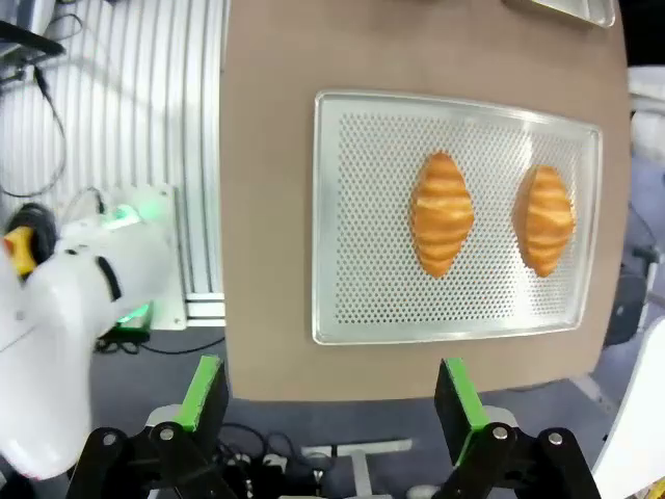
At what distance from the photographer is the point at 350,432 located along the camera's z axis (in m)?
1.551

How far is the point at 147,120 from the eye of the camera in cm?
52.7

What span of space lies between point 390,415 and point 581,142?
1.400 m

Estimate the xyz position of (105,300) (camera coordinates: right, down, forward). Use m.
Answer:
(-0.267, 0.052, 0.382)

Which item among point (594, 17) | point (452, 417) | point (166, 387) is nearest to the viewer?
point (452, 417)

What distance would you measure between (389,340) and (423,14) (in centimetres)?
41.8

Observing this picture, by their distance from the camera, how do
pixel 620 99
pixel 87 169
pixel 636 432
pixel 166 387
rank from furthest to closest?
pixel 166 387, pixel 636 432, pixel 87 169, pixel 620 99

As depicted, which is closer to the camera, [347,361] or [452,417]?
[452,417]

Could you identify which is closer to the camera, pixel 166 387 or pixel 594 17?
pixel 594 17

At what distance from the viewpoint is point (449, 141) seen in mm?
430

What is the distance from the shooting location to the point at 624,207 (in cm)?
46.2

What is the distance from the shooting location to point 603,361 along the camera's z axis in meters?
1.560

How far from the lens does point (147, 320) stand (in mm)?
581

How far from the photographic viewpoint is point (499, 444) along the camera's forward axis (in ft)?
0.276

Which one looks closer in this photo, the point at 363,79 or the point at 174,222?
the point at 363,79

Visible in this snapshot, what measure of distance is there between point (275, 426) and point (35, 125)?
1451 mm

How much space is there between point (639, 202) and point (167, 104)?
76.77 inches

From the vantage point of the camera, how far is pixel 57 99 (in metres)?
0.502

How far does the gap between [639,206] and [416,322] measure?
5.536ft

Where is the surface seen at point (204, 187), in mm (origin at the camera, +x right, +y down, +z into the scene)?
(-202, -108, 558)

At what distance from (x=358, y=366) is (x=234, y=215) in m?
0.253

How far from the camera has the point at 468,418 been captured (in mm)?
98

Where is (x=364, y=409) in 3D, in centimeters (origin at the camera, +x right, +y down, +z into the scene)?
(13.0, 65.4, 152.5)
